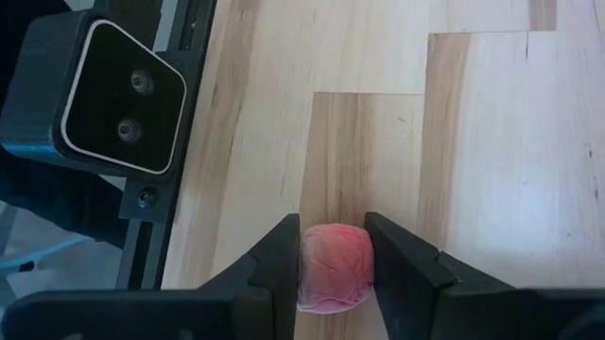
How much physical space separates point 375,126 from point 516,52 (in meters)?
0.06

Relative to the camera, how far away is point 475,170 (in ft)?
0.35

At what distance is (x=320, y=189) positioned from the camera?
11.7cm

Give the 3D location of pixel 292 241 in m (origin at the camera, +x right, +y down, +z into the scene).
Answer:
(-0.003, 0.020, 0.087)

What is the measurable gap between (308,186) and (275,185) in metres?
0.01

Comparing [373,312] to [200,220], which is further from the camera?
[200,220]

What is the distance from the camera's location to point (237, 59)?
0.14 meters

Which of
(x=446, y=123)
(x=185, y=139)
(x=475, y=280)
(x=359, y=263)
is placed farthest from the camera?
(x=185, y=139)

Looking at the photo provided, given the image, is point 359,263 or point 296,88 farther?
point 296,88

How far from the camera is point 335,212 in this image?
11.4cm

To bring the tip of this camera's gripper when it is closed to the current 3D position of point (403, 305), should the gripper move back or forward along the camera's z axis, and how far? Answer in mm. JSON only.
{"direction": "back", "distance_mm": 31}

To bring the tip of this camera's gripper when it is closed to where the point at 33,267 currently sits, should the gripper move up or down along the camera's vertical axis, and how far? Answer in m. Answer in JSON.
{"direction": "down", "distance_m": 0.266}

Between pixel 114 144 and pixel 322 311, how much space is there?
85 millimetres

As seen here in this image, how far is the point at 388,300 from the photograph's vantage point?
0.288 feet

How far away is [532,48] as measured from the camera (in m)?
0.11

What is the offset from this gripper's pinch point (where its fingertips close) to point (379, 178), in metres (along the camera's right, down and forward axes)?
(0.017, -0.016, 0.003)

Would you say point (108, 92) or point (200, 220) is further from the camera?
point (200, 220)

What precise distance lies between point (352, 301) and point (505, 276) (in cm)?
5.2

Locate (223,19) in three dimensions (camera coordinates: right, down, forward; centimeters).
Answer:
(-3.8, -7.1, 14.3)

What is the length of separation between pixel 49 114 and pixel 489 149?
13.7 centimetres

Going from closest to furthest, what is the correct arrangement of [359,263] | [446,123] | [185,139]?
[359,263], [446,123], [185,139]

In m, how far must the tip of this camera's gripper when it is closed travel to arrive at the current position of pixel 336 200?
0.01

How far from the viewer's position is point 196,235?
4.93 inches

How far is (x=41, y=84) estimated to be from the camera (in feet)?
0.29

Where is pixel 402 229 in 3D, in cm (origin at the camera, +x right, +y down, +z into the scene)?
(2.9, 1.7, 9.0)

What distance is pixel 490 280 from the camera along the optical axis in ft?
0.20

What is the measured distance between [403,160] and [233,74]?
0.267ft
